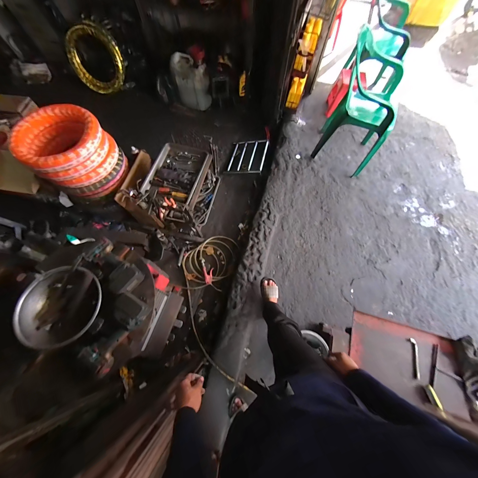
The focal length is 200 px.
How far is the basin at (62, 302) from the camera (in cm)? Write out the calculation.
Opposite edges: (14, 307), (100, 307)
Actual span ≈ 30.4 cm
Span in pixels = 100 - 14 = 86 px
Depth = focal length × actual span / span in pixels = 200 × 30.4 / 86 = 70.7 cm
